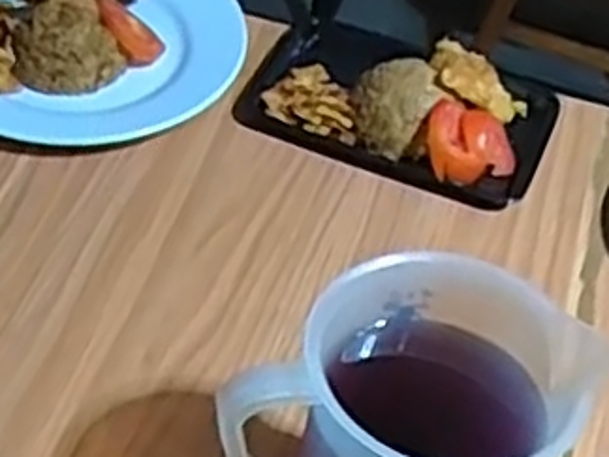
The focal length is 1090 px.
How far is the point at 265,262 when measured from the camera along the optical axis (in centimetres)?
71.9

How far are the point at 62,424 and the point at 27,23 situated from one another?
0.331 m

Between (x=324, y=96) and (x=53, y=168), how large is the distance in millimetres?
203

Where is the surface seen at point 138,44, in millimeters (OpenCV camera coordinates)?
(-127, -141, 834)

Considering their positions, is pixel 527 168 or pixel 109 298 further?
pixel 527 168

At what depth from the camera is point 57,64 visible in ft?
2.596

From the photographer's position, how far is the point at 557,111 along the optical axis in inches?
32.98

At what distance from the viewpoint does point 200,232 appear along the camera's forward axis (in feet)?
2.403

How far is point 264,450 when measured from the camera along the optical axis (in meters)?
0.564

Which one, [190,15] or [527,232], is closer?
[527,232]

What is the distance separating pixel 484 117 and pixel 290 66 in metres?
0.152

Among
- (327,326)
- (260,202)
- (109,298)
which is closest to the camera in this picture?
(327,326)

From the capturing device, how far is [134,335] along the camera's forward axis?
0.663 m

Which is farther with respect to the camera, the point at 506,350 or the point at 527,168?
the point at 527,168

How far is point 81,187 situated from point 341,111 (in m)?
0.194

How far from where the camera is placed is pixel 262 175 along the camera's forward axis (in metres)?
0.776

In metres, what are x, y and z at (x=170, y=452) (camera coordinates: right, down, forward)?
(-0.076, 0.126, 0.607)

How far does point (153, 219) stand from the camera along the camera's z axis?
73.4 centimetres

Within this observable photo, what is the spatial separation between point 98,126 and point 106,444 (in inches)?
10.84

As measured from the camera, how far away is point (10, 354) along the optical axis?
644mm

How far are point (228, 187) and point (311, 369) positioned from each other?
32.3 centimetres

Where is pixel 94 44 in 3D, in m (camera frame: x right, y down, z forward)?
(-0.153, -0.135, 0.793)

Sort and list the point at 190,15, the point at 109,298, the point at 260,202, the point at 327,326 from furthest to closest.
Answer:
the point at 190,15
the point at 260,202
the point at 109,298
the point at 327,326
